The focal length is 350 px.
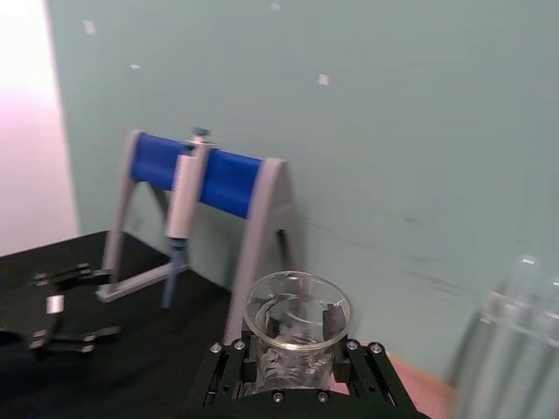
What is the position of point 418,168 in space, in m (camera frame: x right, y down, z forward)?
(0.148, -0.043, 0.358)

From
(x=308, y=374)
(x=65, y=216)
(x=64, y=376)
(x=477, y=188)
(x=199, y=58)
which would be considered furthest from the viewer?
(x=65, y=216)

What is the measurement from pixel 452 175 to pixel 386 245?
109mm

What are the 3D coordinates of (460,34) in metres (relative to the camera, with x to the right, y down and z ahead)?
(0.166, -0.158, 0.307)

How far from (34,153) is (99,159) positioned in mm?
214

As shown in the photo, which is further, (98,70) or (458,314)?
(98,70)

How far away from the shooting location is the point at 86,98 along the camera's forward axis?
810 millimetres

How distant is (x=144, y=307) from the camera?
1.797 feet

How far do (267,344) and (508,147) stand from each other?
29.0 centimetres

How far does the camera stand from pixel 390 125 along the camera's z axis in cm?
36.6

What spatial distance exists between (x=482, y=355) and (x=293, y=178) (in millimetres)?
295

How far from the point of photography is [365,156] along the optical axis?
15.48 inches

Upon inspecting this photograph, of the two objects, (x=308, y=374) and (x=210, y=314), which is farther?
(x=210, y=314)

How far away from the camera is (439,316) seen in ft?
1.242

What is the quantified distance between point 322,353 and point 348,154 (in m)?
0.306

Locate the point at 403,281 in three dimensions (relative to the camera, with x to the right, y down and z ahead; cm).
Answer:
(14.7, 8.3, 39.7)

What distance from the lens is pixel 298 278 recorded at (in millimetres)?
162

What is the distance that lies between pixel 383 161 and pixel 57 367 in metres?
0.465

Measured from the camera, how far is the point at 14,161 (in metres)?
0.872

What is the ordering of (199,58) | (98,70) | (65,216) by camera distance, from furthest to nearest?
1. (65,216)
2. (98,70)
3. (199,58)

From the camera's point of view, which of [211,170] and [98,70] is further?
[98,70]

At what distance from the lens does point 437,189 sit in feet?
1.151

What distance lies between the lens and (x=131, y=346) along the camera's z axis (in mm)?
466
